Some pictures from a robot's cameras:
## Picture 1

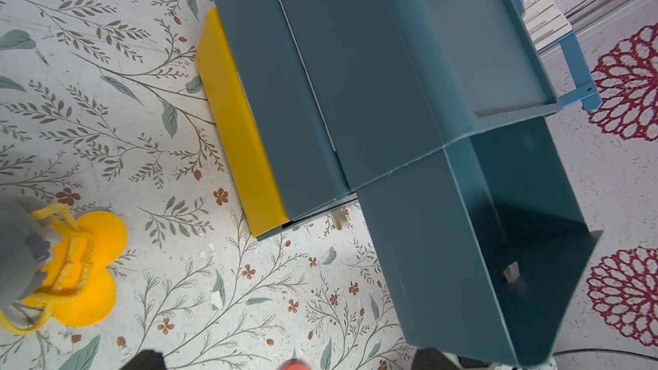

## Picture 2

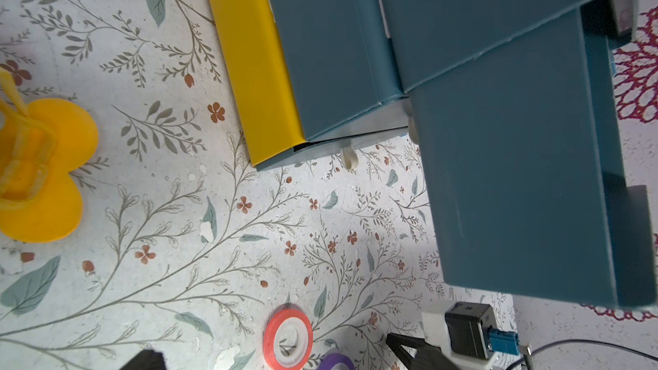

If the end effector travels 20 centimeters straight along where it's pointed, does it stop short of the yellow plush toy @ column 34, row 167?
no
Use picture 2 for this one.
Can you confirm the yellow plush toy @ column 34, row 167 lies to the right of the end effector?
no
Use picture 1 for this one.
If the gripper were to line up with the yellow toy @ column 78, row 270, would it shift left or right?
left
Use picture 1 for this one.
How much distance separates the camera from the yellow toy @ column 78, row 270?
about 20.7 centimeters
